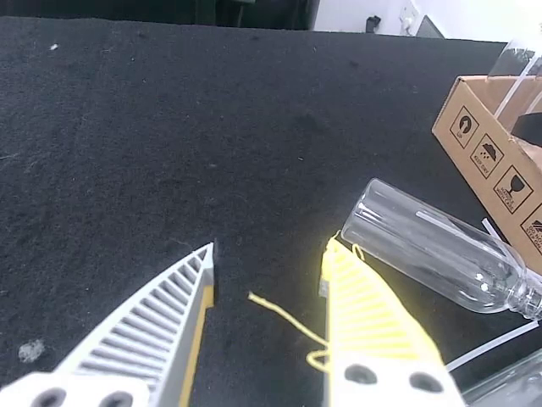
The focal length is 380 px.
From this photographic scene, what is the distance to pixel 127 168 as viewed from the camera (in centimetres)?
27.8

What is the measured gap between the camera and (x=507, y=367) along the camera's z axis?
20.3cm

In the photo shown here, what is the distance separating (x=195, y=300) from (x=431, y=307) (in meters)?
0.170

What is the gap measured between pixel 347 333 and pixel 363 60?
37.9 centimetres

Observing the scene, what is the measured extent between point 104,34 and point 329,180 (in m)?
0.290

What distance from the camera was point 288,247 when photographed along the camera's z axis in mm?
246

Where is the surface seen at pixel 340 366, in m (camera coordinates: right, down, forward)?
(0.016, 0.035, 0.079)

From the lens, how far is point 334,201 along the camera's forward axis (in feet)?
0.901

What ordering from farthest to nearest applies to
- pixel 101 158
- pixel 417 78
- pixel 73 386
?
1. pixel 417 78
2. pixel 101 158
3. pixel 73 386

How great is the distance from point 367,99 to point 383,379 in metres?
0.327

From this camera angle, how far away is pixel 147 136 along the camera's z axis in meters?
0.304

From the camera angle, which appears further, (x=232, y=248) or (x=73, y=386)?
(x=232, y=248)

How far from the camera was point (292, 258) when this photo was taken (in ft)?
0.788

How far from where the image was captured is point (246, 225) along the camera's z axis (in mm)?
254

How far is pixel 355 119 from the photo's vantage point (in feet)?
1.126

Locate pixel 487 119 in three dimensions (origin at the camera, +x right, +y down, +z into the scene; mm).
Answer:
(167, -56, 283)

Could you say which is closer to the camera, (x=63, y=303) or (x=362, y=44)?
(x=63, y=303)

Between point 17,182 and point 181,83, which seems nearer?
point 17,182

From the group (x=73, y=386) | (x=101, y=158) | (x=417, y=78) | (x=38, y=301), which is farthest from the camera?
(x=417, y=78)

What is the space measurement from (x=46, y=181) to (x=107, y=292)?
10.0cm

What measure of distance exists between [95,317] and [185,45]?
301mm

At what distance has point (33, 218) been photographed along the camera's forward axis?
242mm

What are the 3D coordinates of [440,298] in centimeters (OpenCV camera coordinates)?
(10.7, 6.0, 22.8)
